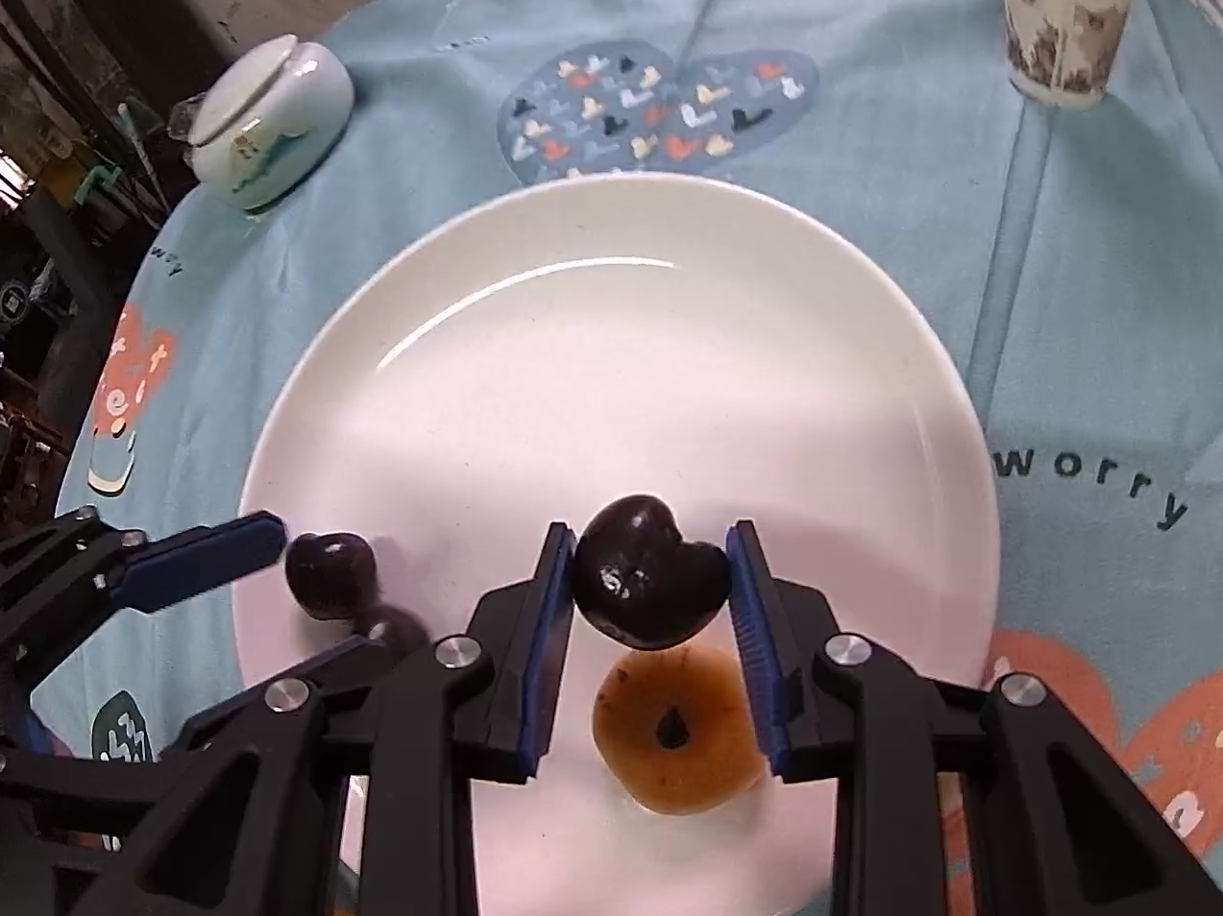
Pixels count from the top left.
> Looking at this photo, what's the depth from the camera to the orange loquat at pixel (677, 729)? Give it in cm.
12.1 cm.
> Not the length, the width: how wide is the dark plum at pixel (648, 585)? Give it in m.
0.032 m.
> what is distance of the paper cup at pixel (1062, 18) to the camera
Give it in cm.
16.4 cm.
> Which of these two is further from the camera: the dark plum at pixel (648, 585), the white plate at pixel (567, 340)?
The white plate.
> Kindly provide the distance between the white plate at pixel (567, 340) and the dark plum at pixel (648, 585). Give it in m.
0.118 m.
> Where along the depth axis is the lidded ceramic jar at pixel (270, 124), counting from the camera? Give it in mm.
296 mm.
